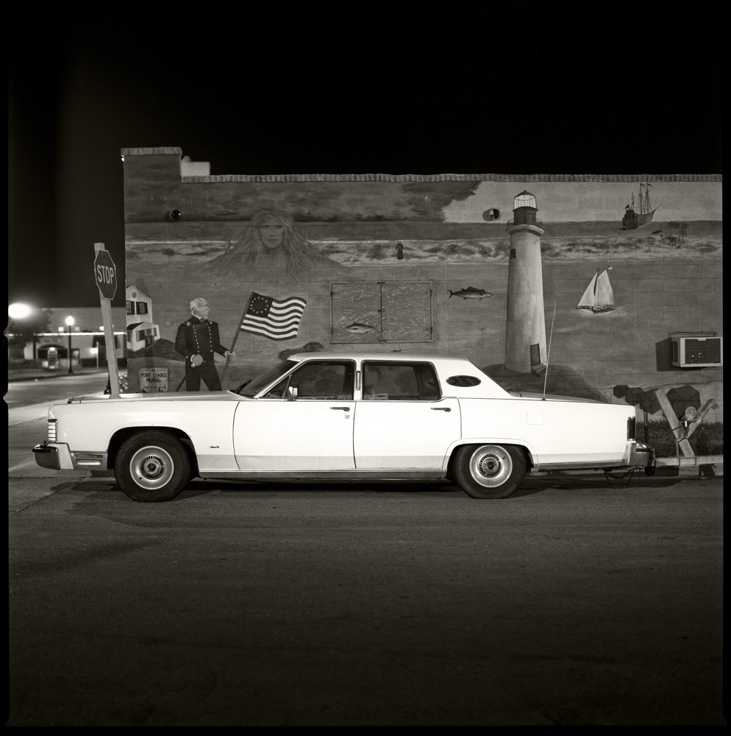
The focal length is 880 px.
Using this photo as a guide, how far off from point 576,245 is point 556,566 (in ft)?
28.1

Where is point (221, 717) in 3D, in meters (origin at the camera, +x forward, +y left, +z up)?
(3.69, 0.60, -1.47)

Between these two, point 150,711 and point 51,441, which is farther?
point 51,441

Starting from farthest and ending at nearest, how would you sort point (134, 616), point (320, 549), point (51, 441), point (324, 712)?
1. point (51, 441)
2. point (320, 549)
3. point (134, 616)
4. point (324, 712)

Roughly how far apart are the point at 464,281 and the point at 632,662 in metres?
9.92

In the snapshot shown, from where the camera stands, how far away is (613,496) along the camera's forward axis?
9.48 metres

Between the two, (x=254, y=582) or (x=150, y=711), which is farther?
(x=254, y=582)

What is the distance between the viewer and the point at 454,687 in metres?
4.02

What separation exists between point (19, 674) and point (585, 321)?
11246mm

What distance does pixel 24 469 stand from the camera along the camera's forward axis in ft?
38.0

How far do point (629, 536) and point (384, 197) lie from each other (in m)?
7.91

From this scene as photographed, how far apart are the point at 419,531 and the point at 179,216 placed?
8.09 metres

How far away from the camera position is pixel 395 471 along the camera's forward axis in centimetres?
916

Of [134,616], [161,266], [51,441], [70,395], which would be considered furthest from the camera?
[70,395]

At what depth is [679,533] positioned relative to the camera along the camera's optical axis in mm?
7414

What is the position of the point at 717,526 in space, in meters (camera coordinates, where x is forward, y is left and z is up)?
(7.71, -3.08, -1.39)

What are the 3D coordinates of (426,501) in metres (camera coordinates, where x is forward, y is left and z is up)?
(9.15, -0.64, -1.39)

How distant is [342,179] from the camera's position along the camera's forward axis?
13789 mm

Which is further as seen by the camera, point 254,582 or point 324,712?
point 254,582

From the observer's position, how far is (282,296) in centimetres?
1383

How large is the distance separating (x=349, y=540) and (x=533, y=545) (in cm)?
148

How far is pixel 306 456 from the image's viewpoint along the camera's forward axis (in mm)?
9078

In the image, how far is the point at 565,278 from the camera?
13930mm
